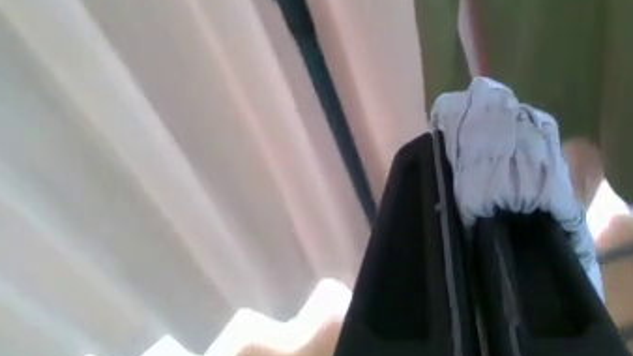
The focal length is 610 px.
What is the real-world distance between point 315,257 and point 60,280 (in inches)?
17.78

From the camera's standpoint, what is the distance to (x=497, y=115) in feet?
0.345

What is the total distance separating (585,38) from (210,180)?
0.579 meters

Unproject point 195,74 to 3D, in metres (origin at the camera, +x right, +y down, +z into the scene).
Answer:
(-0.162, -0.141, 0.857)

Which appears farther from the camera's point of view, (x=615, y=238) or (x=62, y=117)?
(x=615, y=238)

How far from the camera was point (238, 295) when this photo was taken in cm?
123.9

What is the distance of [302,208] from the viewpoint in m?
1.101

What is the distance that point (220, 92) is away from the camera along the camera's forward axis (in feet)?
2.939

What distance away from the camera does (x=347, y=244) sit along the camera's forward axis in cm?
113.8

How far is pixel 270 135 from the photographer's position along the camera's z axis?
3.151 ft

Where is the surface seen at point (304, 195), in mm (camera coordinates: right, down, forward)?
(-20, 31, 1065)

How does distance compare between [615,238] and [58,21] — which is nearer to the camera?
[58,21]

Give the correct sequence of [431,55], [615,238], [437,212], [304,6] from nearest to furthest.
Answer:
[437,212]
[304,6]
[431,55]
[615,238]

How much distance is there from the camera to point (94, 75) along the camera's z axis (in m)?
0.813

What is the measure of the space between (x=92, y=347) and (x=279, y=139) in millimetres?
670

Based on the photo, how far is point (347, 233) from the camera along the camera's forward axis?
112.2 centimetres

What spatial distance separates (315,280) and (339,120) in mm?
660

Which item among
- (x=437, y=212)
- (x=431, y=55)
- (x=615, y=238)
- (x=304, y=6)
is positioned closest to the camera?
(x=437, y=212)

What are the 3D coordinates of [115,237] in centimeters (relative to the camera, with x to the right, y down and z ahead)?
(-33.3, 9.9, 107.4)

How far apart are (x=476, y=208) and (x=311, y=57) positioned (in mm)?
544

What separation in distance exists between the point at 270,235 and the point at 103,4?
51.6cm

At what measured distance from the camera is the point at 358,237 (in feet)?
3.725

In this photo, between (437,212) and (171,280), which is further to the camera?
(171,280)
